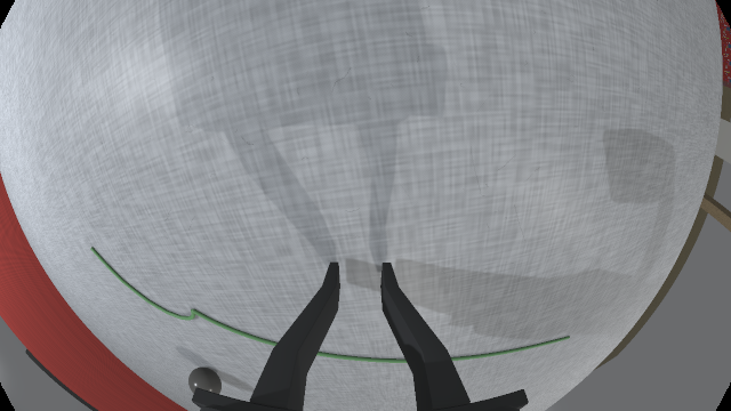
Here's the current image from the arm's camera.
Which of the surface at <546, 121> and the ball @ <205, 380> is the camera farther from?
My answer is the ball @ <205, 380>.
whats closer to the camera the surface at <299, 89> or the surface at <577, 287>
That's the surface at <299, 89>.
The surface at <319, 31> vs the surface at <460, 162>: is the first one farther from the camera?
no
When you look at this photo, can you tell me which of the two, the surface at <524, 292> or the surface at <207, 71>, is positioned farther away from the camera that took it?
The surface at <524, 292> is the more distant one.
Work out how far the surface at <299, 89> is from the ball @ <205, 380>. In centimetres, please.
The distance is about 28.7 centimeters.
